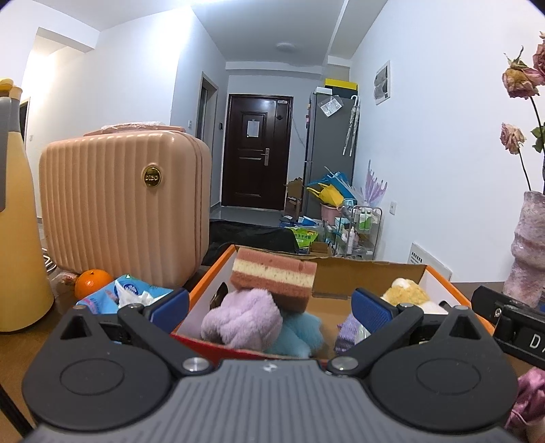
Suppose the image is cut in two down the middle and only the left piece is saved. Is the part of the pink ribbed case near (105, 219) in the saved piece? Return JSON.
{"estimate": "yes"}

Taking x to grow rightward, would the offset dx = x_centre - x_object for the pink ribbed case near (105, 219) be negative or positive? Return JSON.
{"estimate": "positive"}

